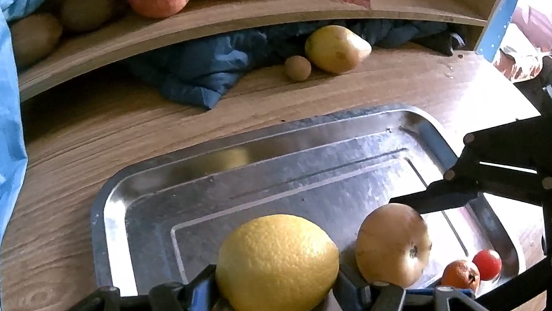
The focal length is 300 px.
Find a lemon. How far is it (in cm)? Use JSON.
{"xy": [277, 267], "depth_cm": 12.4}
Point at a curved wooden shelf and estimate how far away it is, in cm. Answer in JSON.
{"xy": [234, 18], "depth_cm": 22.3}
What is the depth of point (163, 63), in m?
0.237
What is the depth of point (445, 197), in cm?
14.9
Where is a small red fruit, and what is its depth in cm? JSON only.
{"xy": [486, 264], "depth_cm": 17.1}
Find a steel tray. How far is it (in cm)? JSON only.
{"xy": [114, 202], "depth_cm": 18.2}
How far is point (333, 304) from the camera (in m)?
0.172
